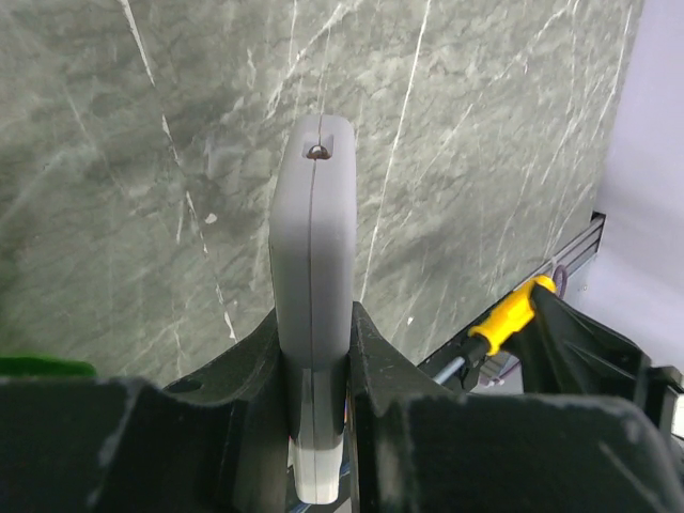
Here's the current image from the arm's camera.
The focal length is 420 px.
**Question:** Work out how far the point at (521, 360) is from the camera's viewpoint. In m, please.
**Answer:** 0.281 m

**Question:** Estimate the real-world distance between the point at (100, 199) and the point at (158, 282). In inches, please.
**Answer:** 2.2 in

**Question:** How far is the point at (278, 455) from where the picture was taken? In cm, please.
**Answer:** 8.2 cm

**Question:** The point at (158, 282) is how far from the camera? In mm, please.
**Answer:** 234 mm

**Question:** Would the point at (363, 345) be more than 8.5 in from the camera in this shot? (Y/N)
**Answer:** N

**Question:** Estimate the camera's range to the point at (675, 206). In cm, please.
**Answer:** 60.4 cm

